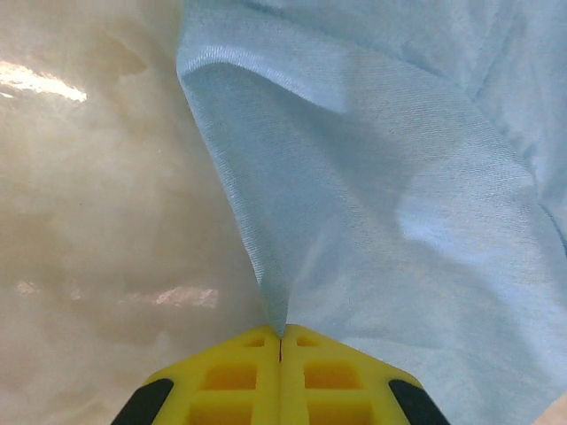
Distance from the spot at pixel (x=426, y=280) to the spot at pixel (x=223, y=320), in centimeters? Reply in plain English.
Going straight from the spot at pixel (x=223, y=320) to the spot at pixel (x=426, y=280) covers 8.3 cm.
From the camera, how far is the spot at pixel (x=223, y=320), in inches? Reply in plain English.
In camera coordinates, the spot at pixel (x=223, y=320) has a depth of 4.7 in.
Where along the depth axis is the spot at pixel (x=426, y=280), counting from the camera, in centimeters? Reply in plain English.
The camera sees the spot at pixel (x=426, y=280) at a depth of 14.2 cm.
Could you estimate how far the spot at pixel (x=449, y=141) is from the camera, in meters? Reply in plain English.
The z-distance from the camera to the spot at pixel (x=449, y=141) is 0.122 m.
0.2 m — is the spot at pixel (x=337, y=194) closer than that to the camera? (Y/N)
Y.
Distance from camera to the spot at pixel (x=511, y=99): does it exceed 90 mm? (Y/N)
Y.
